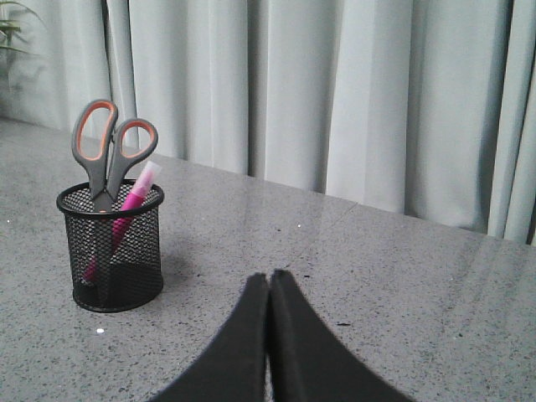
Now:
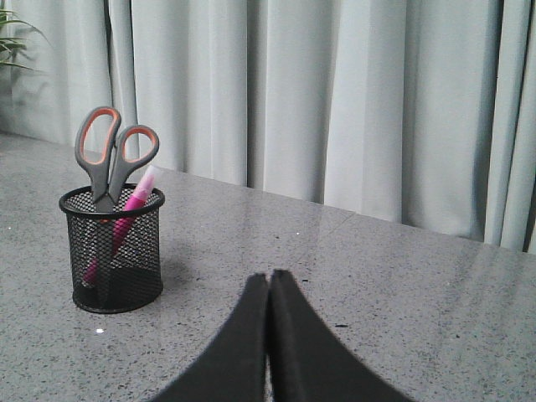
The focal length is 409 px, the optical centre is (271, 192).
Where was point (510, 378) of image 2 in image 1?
[513, 378]
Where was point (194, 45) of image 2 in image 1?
[193, 29]
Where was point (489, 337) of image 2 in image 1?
[492, 335]
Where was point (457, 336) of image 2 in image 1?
[460, 334]
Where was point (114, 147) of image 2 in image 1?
[111, 142]
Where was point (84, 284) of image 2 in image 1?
[83, 283]
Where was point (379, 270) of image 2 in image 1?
[382, 264]
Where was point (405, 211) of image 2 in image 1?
[408, 201]
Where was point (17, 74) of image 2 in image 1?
[12, 57]
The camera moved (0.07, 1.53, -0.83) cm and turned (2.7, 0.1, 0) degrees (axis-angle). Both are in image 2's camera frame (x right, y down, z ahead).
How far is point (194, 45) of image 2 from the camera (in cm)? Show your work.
In image 1: (193, 29)
Lens distortion: small
Corrected for the turn = (193, 29) rotated by (-2.7, -0.1, 0) degrees = (194, 51)
Parallax in y = 51 − 45 = 6 px, too small to triangulate
Depth by eye ≈ 78.2 cm
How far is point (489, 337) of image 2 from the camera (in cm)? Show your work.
In image 1: (492, 335)
Lens distortion: small
Corrected for the turn = (492, 335) rotated by (-2.7, -0.1, 0) degrees = (495, 357)
Parallax in y = 357 − 337 = 20 px
Pixels from centre = 357 − 192 = 165 px
Depth = (focal length × move down − pixels from centre × move ahead) ÷ parallax = (409 × 1.53 − 165 × (-0.83)) ÷ 20 = (625.77 − (-136.95)) ÷ 20 = 762.72 ÷ 20 = 38.1 cm
